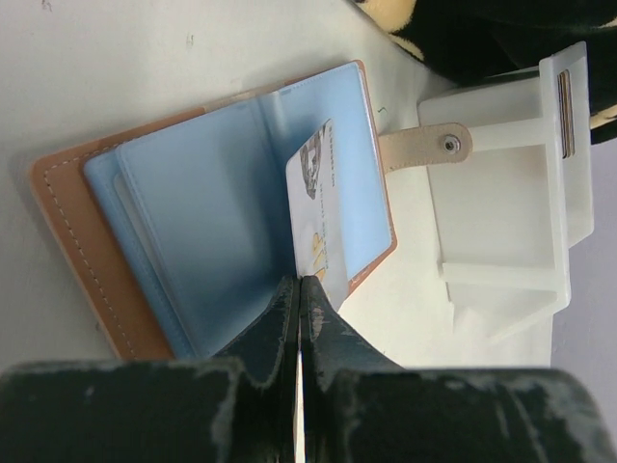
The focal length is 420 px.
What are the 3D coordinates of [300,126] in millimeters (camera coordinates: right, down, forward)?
(-3, -41, 162)

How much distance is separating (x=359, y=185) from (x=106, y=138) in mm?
114

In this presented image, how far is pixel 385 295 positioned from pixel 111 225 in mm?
166

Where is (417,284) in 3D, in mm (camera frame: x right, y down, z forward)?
(71, 34, 272)

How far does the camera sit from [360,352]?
0.263ft

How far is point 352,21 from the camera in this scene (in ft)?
0.691

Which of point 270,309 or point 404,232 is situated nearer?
point 270,309

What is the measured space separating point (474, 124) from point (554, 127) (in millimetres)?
43

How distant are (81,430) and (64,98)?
0.107m

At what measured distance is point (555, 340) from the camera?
64.6 cm

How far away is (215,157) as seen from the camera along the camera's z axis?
0.439ft

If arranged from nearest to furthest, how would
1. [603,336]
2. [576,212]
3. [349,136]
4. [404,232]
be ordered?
[349,136], [404,232], [576,212], [603,336]

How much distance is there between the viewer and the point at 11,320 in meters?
0.102

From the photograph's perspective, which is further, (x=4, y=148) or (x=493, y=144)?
(x=493, y=144)

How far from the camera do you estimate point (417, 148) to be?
0.222 m

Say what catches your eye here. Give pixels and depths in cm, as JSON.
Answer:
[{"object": "tray", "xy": [508, 203], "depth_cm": 24.9}, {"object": "card holder", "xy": [69, 241], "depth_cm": 10.7}]

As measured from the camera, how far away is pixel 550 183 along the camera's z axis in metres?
0.223

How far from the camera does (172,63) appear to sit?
0.135m
